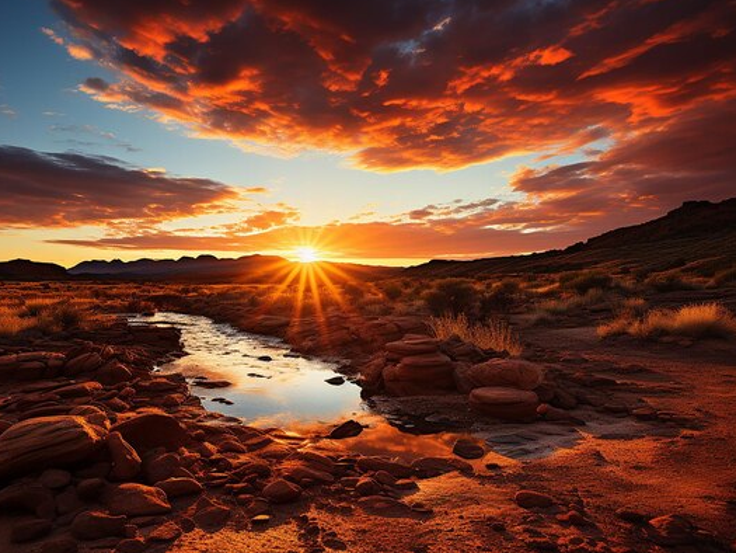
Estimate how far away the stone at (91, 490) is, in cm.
535.5
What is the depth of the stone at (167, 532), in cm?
474.4
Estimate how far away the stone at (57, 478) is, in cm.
538.3
